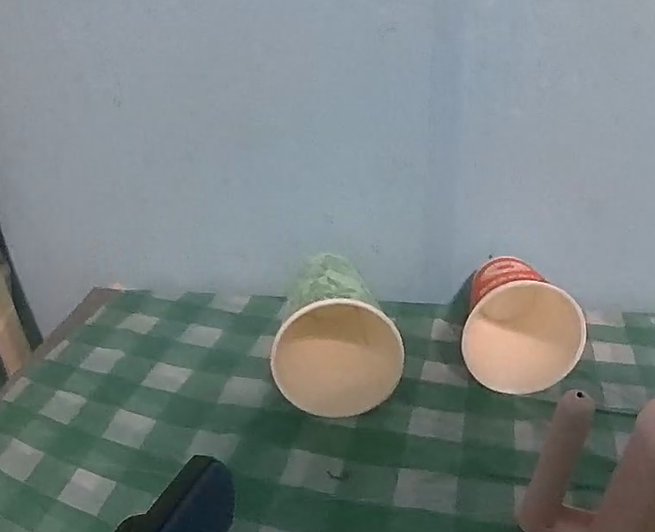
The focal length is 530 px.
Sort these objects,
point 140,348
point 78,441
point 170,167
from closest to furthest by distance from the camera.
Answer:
1. point 78,441
2. point 140,348
3. point 170,167

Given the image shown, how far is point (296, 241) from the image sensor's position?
0.484 m

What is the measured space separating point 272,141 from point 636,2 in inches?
12.89

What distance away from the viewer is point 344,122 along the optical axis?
0.431 metres

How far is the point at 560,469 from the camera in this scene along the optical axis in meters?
0.223

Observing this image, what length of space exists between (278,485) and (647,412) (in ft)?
0.691

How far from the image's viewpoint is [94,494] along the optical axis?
0.292 meters

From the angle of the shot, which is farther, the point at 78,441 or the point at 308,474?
the point at 78,441

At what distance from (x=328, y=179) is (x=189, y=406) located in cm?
21.9

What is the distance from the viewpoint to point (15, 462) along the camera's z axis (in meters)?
0.314

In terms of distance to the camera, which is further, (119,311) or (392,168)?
(119,311)

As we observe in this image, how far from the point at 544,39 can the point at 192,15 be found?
0.966 ft

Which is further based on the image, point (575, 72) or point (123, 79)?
point (123, 79)

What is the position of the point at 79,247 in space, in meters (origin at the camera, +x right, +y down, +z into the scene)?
(-0.274, -0.023, 0.534)

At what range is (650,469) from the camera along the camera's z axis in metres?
0.182

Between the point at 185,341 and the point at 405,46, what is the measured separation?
30.2 cm

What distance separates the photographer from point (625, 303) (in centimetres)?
44.9

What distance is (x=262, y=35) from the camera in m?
0.412

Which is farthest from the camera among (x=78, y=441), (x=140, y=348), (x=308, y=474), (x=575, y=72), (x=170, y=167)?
(x=170, y=167)

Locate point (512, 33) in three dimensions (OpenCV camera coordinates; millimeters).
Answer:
(137, -188, 373)

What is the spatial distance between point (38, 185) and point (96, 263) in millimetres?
111

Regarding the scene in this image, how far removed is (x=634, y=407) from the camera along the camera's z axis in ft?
1.073

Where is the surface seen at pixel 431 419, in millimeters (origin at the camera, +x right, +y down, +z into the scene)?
(68, 104, 340)
